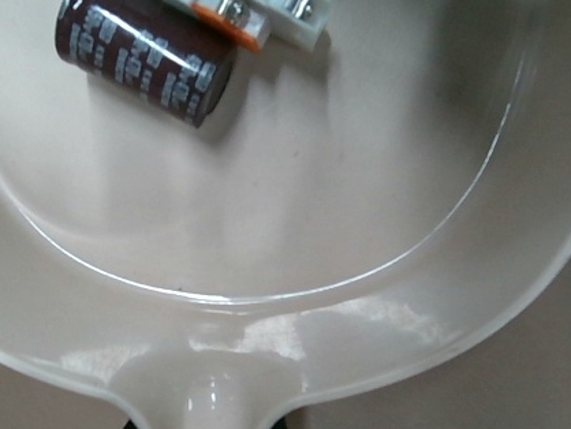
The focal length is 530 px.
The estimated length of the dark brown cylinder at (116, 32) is 6 centimetres.
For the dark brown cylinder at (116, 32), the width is 3 centimetres.
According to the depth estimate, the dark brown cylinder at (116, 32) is 17 centimetres from the camera.
